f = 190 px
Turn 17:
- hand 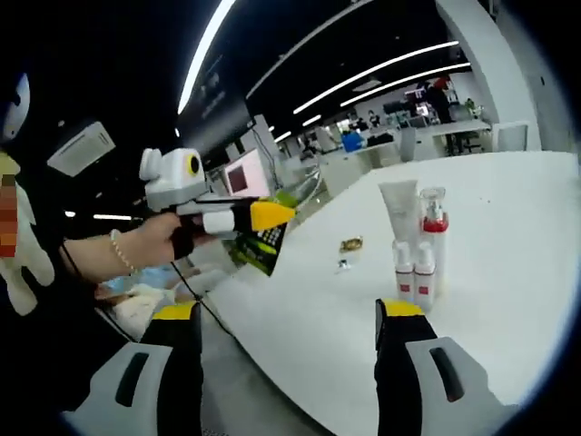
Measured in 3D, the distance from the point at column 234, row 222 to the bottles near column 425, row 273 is 24 centimetres.
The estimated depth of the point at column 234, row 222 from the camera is 20 centimetres.
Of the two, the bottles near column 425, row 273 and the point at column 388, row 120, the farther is the point at column 388, row 120.
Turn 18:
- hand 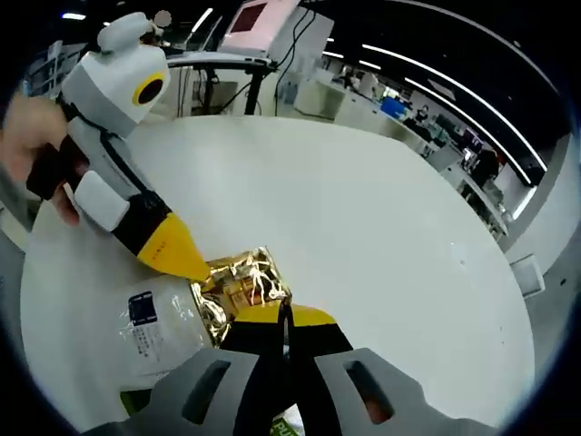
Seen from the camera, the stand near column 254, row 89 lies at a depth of 52 centimetres.
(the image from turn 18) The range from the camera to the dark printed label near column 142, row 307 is 9 centimetres.
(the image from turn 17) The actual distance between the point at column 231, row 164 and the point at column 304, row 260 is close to 65 centimetres.
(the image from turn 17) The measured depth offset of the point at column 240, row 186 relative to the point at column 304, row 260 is 40 centimetres.
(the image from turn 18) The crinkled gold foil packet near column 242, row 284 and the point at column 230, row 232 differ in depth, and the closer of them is the crinkled gold foil packet near column 242, row 284.
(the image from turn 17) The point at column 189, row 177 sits 20 centimetres from the camera.
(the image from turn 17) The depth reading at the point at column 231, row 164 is 94 centimetres.
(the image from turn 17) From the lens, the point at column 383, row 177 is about 92 centimetres away.
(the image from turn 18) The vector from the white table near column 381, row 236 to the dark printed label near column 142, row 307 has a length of 25 centimetres.
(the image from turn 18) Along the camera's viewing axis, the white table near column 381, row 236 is 21 centimetres out.
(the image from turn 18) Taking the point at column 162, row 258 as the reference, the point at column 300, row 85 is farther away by 282 centimetres.
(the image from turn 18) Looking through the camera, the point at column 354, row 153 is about 38 centimetres away.
